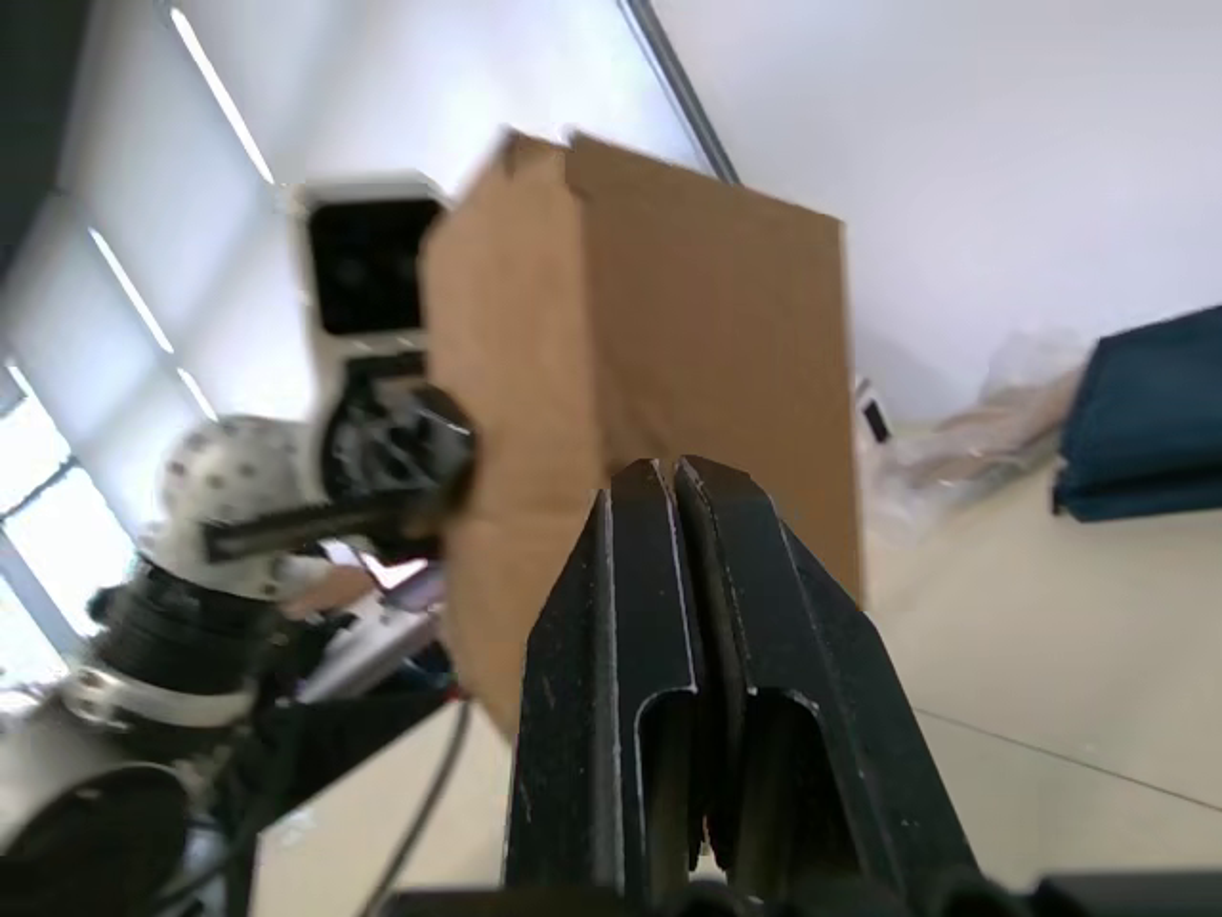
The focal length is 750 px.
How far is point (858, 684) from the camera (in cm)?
6.1
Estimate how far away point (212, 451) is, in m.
0.268
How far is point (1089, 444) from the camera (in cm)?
46.9
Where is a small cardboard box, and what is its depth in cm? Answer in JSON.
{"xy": [631, 306], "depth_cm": 11.4}
